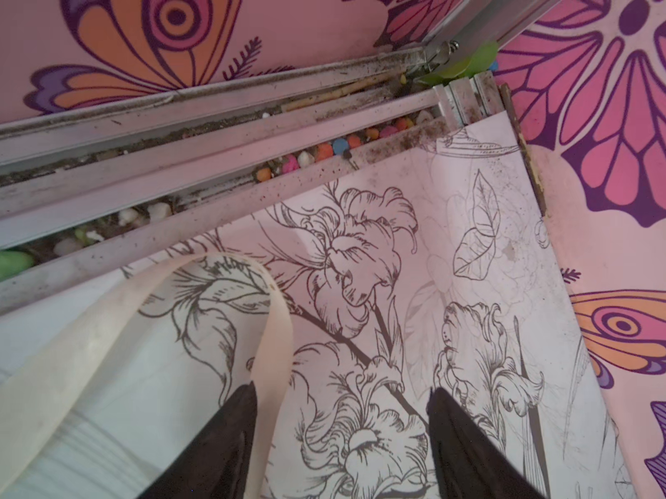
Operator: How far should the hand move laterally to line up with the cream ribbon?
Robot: 9.1 centimeters left, approximately.
